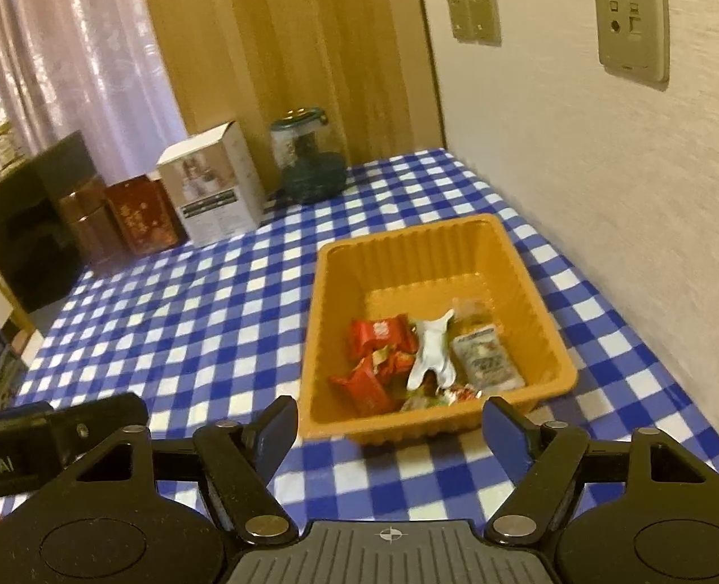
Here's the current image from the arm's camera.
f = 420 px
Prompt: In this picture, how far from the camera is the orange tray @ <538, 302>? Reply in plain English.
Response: I'd estimate 346 millimetres.

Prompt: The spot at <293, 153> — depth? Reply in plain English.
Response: Close to 701 millimetres.

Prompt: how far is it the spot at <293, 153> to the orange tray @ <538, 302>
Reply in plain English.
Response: They're about 511 millimetres apart.

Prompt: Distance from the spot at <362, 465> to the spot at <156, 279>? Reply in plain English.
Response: Looks like 547 millimetres.

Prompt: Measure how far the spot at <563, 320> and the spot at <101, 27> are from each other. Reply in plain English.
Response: 1814 millimetres or so.

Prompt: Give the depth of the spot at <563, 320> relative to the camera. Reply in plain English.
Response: Roughly 407 millimetres from the viewpoint.

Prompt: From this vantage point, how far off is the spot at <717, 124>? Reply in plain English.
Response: Estimated at 193 millimetres.

